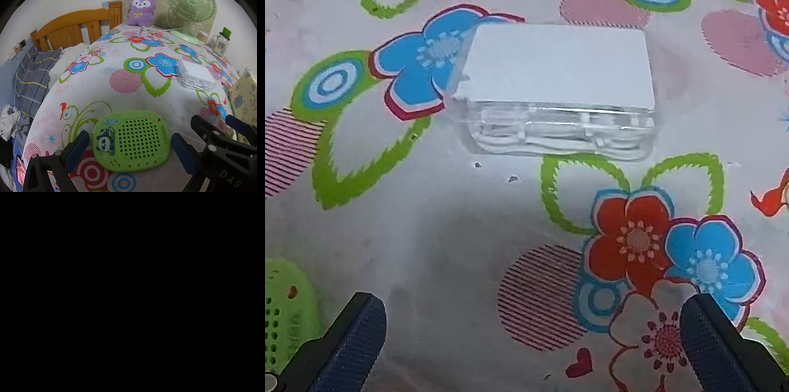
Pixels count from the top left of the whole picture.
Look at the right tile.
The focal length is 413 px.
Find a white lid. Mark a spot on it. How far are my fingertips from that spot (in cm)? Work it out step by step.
Where the fingertips would meet: pixel (535, 300), depth: about 12.9 cm
White lid: pixel (559, 88), depth: about 15.2 cm
Ahead = object depth - fingertip depth = 15.2 - 12.9 = 2.3 cm
Right of the fingertips: about 0.9 cm
Down from the fingertips: about -7.4 cm
Straight-line distance = sqrt(ahead^2 + right^2 + down^2) = sqrt(2.3^2 + 0.9^2 + (-7.4)^2) = 7.8 cm
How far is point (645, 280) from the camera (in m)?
0.138
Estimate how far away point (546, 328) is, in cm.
13.2
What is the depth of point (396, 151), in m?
0.176
